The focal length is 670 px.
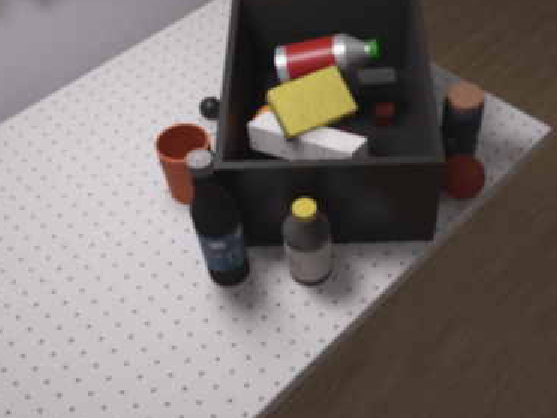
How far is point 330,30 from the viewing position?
1.18 metres

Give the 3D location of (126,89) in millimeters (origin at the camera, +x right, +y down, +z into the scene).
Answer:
(-266, -212, 1261)

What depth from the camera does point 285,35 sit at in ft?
3.90

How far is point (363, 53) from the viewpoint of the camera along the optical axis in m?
1.04

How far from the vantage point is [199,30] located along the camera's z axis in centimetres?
135.3

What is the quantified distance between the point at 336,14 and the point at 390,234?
0.41m

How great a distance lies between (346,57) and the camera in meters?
1.03

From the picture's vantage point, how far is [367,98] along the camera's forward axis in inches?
46.87

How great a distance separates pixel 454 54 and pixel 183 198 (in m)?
1.89

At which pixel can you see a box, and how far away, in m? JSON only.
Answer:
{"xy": [304, 144], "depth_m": 0.968}

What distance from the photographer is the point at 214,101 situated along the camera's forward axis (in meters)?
1.17

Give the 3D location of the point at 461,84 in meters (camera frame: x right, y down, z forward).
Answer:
(0.276, -0.188, 1.003)

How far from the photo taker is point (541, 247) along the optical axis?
6.656 ft

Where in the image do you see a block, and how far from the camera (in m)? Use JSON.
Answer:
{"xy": [376, 81], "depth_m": 1.173}

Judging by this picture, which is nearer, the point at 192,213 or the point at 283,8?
the point at 192,213

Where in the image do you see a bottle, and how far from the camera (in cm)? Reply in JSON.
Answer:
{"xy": [324, 56], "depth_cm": 104.2}

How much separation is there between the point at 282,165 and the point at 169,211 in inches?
10.40

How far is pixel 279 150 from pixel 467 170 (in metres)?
0.28

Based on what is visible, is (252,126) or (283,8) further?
(283,8)

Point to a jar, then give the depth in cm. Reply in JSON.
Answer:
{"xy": [461, 119], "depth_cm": 98.7}

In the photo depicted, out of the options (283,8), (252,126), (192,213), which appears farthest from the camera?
(283,8)
